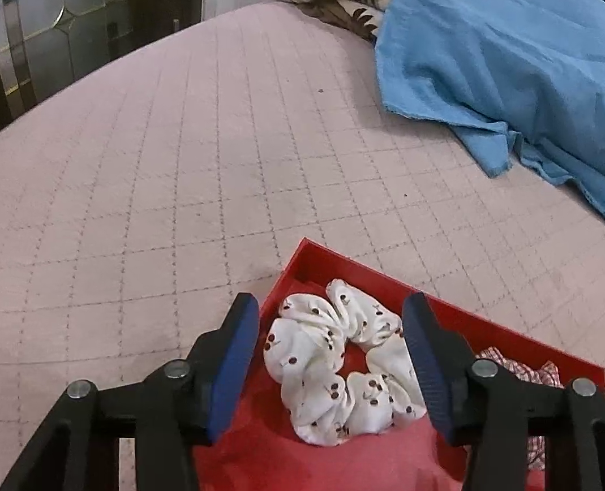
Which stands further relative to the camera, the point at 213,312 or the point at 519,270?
the point at 519,270

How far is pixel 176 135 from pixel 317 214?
0.485 feet

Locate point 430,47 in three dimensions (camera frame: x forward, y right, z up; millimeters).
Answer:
(359, 157, 245)

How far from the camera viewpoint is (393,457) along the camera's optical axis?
0.16 m

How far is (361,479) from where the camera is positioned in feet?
0.48

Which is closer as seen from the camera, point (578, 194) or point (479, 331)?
point (479, 331)

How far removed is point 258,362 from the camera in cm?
17.8

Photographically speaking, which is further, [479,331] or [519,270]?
[519,270]

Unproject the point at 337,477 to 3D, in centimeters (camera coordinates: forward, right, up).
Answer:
(14.7, 1.5, -11.8)

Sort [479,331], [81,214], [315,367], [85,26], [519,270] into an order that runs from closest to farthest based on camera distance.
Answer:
1. [315,367]
2. [479,331]
3. [81,214]
4. [519,270]
5. [85,26]

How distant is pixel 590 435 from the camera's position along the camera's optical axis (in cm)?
4.5

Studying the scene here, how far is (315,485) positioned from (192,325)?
0.11 m

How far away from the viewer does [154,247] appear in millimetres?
216

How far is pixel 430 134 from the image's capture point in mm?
352

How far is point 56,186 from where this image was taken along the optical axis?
23.0 cm

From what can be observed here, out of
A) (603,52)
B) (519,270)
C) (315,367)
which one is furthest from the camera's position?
(603,52)

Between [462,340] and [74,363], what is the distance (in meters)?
0.19

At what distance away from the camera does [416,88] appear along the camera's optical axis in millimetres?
362

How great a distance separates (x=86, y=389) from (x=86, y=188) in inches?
8.23

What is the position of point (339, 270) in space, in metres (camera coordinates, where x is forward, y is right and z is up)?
(0.196, 0.021, -0.014)

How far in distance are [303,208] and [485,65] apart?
30.4 centimetres

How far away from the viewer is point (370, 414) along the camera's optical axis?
0.458ft

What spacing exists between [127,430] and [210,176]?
0.715ft
